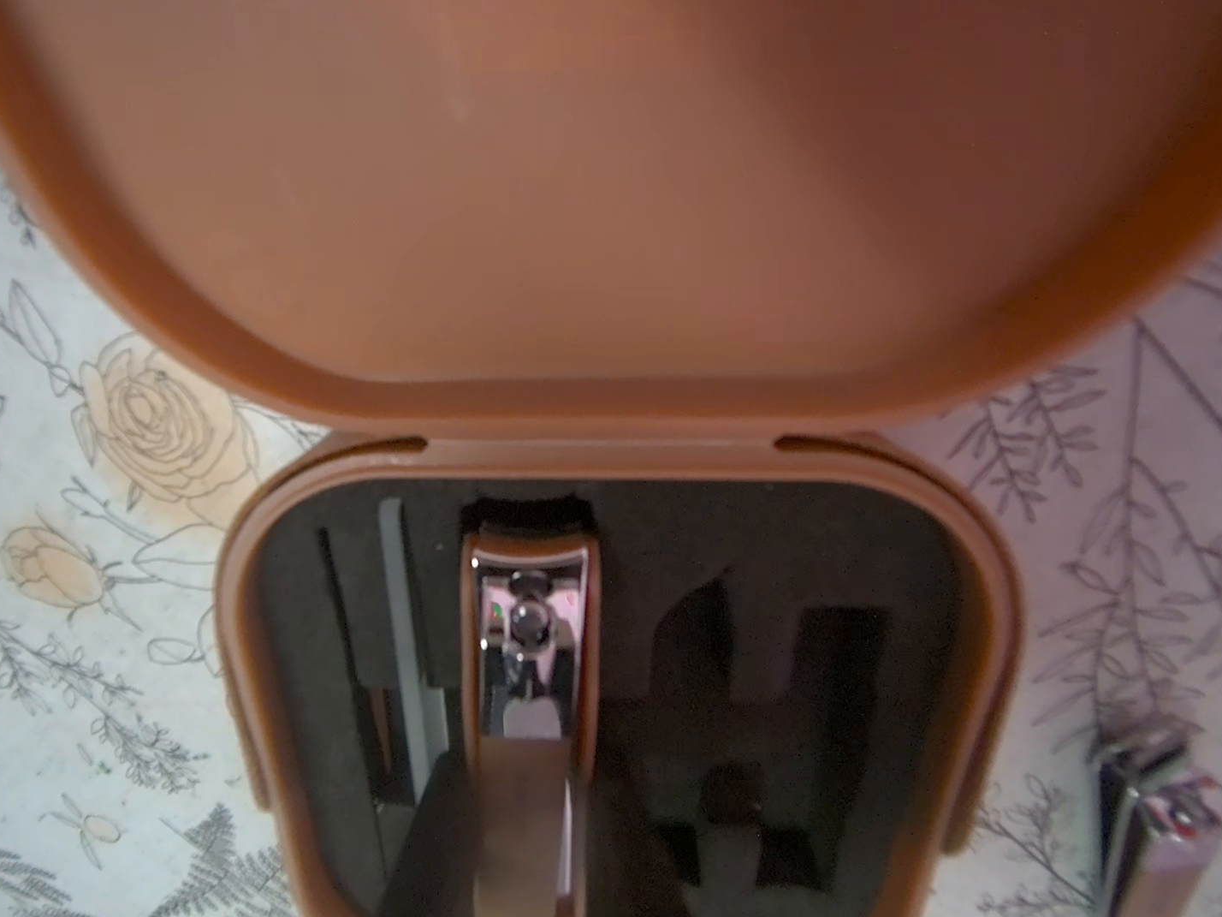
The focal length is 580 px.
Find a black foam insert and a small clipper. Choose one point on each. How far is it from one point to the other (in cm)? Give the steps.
Black foam insert: pixel (738, 705), depth ≈ 9.1 cm
Small clipper: pixel (528, 580), depth ≈ 8.0 cm
Gap in the image plane ≈ 3.9 cm
Depth gap = 9.1 − 8.0 = 1.1 cm
Straight-line distance = √(gap in the image plane² + depth gap²) = √(3.9² + 1.1²) = 4.1 cm
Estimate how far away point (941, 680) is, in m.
0.087
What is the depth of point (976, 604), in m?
0.081
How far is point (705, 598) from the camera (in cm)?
8.6
